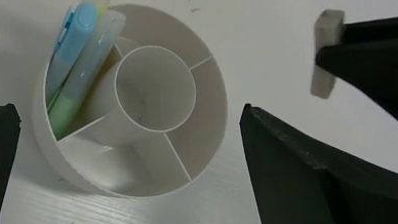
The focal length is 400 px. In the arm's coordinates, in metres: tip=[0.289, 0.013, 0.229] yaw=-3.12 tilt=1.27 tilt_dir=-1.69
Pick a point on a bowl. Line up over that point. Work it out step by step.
Bowl: pixel (204, 157)
Where the gripper would land: (30, 176)
Offset right in the image: about 0.120 m
Offset up in the image: about 0.009 m
Image right, in the arm's axes = (cos(yaw), sin(yaw)) = (cos(-3.12), sin(-3.12)) = (-1.000, -0.022)
Image up, in the arm's axes = (-sin(yaw), cos(yaw)) = (0.022, -1.000)
Move = offset right * image right + offset up * image up = 0.120 * (-1.000, -0.022) + 0.009 * (0.022, -1.000) = (-0.120, -0.012) m
New position = tip + move = (0.289, 0.013) + (-0.120, -0.012) = (0.169, 0.001) m
Length of the move = sqrt((-0.120)^2 + (-0.012)^2) = 0.121 m
Lined up to begin with (within 0.02 m)? 0.121 >= 0.02, so no
